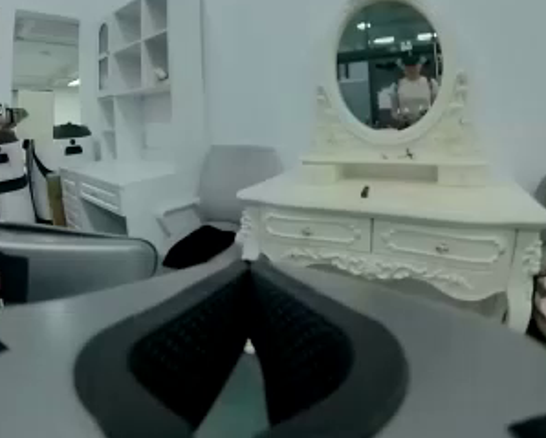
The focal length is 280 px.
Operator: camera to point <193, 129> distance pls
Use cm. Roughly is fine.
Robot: 151 centimeters
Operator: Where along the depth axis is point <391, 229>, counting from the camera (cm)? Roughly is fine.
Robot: 81 centimeters
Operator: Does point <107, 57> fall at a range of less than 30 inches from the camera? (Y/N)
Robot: N
